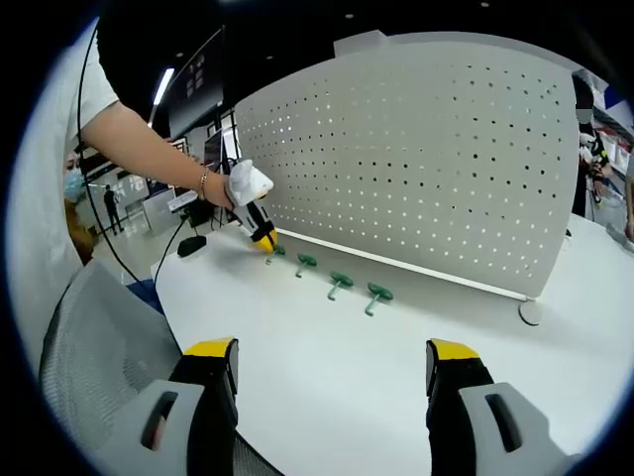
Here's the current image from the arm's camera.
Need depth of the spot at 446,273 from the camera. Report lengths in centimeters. 31 cm.
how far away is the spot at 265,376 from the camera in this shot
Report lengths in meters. 0.20 m.
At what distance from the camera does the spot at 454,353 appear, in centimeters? 8 cm.
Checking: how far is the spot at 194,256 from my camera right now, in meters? 0.49 m.
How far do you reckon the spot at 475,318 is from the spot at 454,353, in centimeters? 21 cm.
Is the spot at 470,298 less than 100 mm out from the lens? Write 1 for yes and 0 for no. 0
